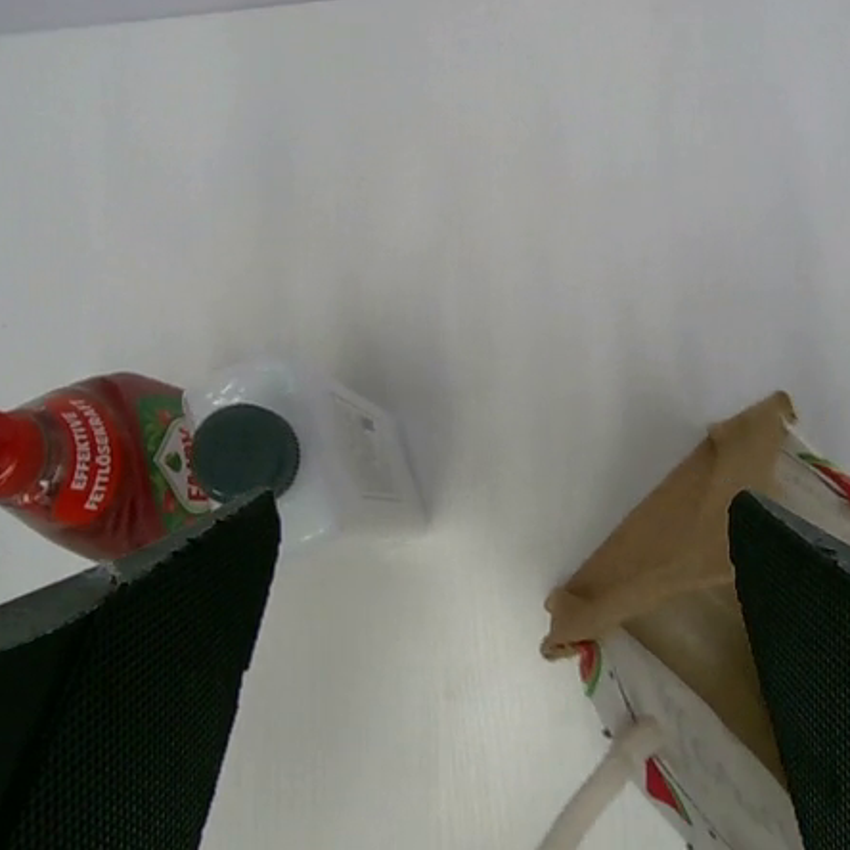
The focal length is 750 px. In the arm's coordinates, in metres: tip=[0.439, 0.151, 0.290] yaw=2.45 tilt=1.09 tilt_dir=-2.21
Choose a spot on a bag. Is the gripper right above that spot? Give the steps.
Bag: pixel (640, 581)
Going straight down, the gripper lands at: (545, 537)
Offset right in the image ≈ 0.042 m
Offset up in the image ≈ -0.021 m
Image right, in the arm's axes = (cos(yaw), sin(yaw)) = (cos(2.45), sin(2.45)) = (-0.770, 0.638)
Image up, in the arm's axes = (-sin(yaw), cos(yaw)) = (-0.638, -0.770)
Move = offset right × image right + offset up × image up = 0.042 × (-0.770, 0.638) + (-0.021) × (-0.638, -0.770) = (-0.019, 0.043) m
Target = tip + move = (0.439, 0.151) + (-0.019, 0.043) = (0.420, 0.194) m
Length of the move = √((-0.019)² + 0.043²) = 0.047 m
Lined up (within 0.02 m)? 0.047 ≥ 0.02, so no
